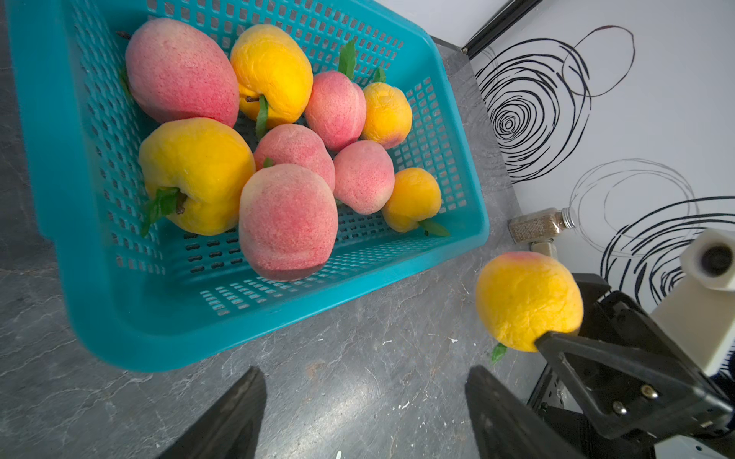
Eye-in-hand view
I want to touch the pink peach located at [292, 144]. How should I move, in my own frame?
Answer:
Travel 0.063 metres left, 0.051 metres up and 0.167 metres forward.
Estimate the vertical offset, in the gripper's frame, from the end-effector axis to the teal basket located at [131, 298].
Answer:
You need 0.007 metres up.
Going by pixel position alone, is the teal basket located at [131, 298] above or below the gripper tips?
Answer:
The teal basket located at [131, 298] appears above the gripper tips in the picture.
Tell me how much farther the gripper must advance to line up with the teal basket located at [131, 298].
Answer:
Still 0.033 metres.
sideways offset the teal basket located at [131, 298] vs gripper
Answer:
Best guess: 0.111 metres left.
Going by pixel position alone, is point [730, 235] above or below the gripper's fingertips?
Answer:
In the photo, point [730, 235] is above the gripper's fingertips.
